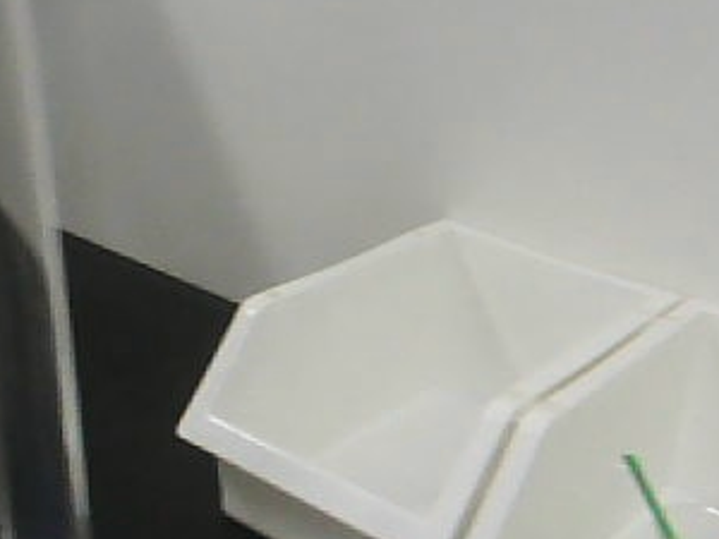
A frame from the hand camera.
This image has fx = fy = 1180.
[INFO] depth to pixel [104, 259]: 0.918 meters
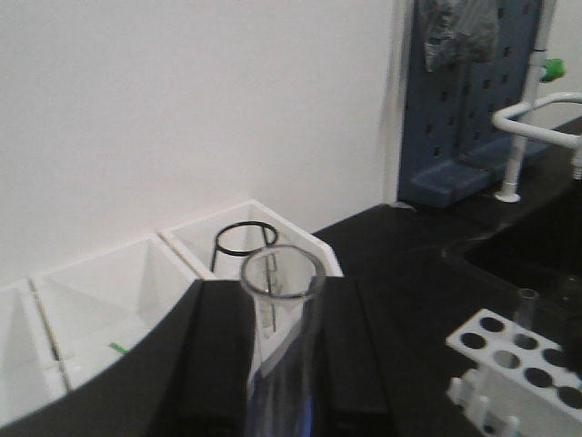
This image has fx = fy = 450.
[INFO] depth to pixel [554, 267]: 0.992 meters
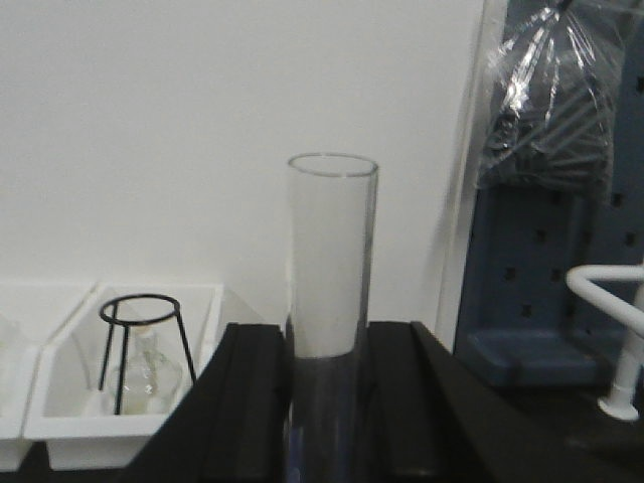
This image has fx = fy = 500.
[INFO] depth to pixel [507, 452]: 0.067 meters
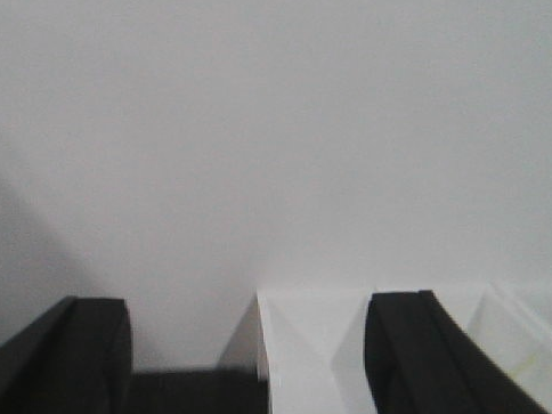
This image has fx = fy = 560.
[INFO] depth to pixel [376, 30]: 0.639 meters
